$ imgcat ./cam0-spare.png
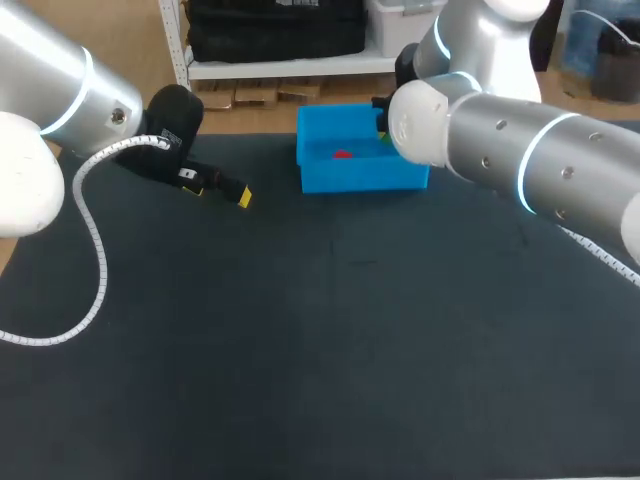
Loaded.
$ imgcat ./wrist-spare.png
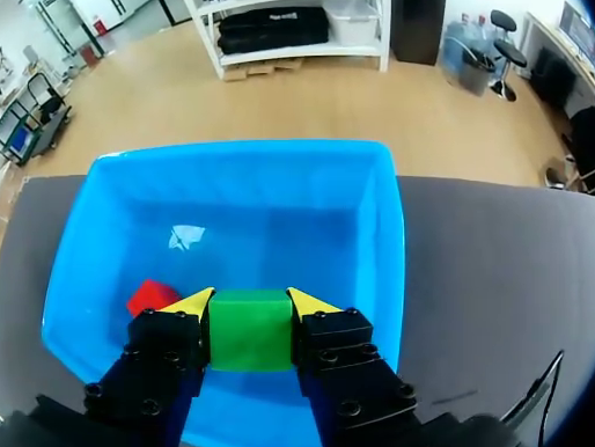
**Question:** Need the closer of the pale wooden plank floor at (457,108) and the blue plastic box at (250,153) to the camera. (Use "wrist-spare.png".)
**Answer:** The blue plastic box

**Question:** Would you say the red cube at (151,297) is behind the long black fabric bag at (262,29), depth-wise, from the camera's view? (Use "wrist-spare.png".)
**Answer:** No

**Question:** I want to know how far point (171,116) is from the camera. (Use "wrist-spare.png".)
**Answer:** Approx. 131.9 cm

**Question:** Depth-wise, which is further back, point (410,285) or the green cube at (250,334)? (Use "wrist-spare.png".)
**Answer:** Point (410,285)

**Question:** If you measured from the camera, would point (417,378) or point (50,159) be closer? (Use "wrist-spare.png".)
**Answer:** Point (417,378)

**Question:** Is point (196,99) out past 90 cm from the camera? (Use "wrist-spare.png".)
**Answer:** Yes

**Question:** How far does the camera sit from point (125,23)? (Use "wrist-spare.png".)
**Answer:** Approx. 188.0 cm

